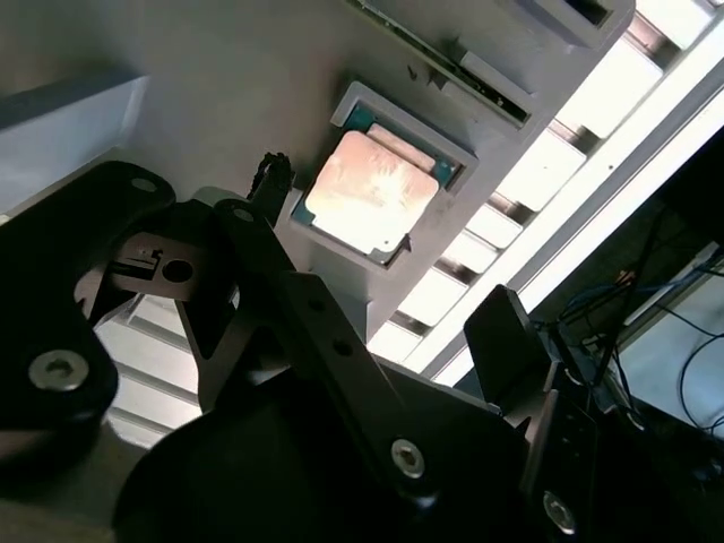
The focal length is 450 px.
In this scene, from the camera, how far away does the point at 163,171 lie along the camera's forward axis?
18.9cm

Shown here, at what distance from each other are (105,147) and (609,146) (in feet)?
0.667

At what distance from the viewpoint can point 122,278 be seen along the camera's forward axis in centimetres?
9.3

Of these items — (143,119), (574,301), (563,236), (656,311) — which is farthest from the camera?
(574,301)

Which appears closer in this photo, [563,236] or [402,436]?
[402,436]

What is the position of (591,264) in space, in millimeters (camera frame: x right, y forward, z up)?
(611, 1182, 10)

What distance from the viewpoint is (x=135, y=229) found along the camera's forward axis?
0.300ft

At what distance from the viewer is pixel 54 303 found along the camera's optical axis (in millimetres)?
66

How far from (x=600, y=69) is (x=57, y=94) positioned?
0.615 feet

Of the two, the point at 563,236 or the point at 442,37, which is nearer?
the point at 442,37

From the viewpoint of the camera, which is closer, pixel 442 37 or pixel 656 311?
pixel 442 37

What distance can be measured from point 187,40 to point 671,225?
1.257m

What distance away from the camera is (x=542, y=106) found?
17.1 cm

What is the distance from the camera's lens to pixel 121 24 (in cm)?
16.0

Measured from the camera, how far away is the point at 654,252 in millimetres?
1141

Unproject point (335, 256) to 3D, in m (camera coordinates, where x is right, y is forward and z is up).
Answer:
(-0.012, 0.210, 0.006)

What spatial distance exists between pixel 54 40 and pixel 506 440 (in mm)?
200

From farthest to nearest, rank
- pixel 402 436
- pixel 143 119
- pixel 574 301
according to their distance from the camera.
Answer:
pixel 574 301, pixel 143 119, pixel 402 436

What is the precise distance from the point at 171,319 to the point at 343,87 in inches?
6.09

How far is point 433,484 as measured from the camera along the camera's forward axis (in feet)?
0.212

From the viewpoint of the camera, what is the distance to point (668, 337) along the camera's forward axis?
113.6 cm

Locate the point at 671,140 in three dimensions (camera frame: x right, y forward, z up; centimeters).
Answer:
(12.9, 18.4, 5.3)

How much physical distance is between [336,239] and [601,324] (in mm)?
1201
